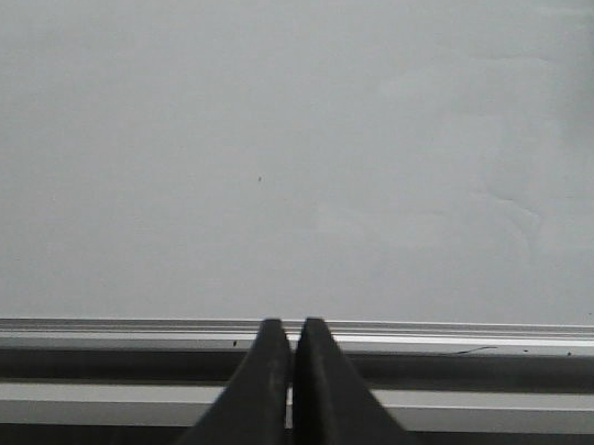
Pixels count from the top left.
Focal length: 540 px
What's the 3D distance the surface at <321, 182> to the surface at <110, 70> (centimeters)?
11.4 cm
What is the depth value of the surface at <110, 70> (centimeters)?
25.2 cm
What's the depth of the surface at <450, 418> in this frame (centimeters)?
33.4 cm
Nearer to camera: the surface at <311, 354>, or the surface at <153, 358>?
the surface at <311, 354>
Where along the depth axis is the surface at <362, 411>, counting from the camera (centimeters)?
7.8 cm
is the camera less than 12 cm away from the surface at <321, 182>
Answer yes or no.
no
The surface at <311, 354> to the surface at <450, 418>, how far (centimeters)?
27.2 cm
